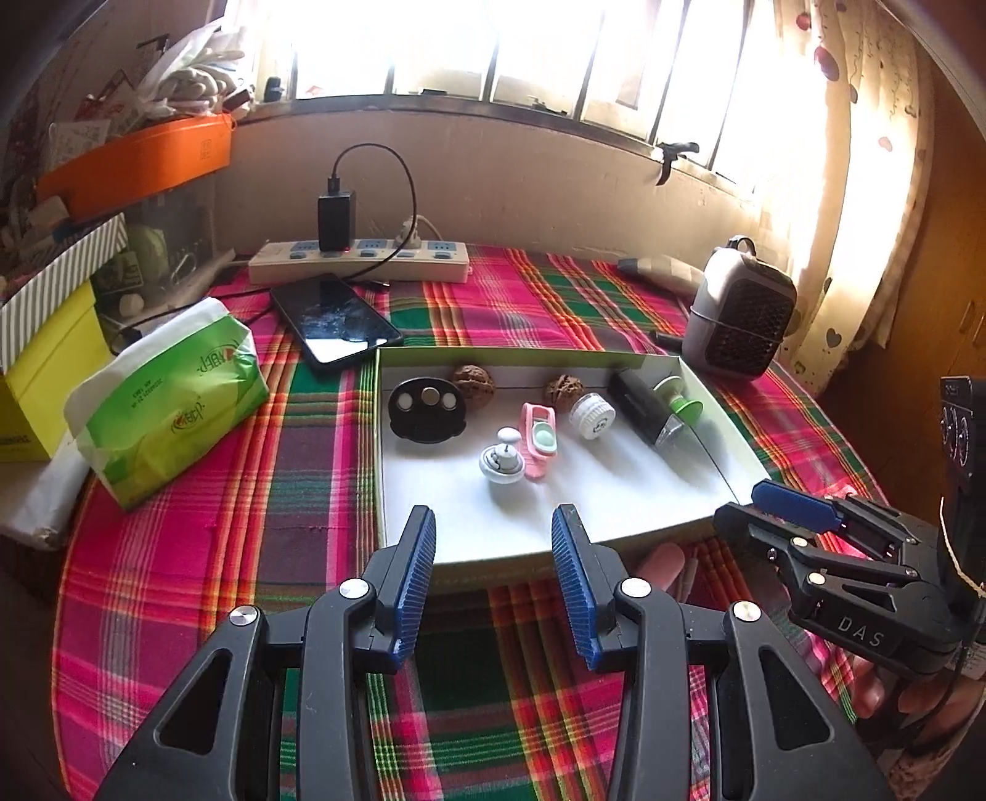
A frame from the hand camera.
Depth comparison of the pink clip and the black bar: the farther is the black bar.
Depth comparison of the white knob and the green spool: the farther is the green spool.
Depth comparison of the phone and the black disc: the farther is the phone.
Depth comparison of the white cap and the power strip: the farther is the power strip.
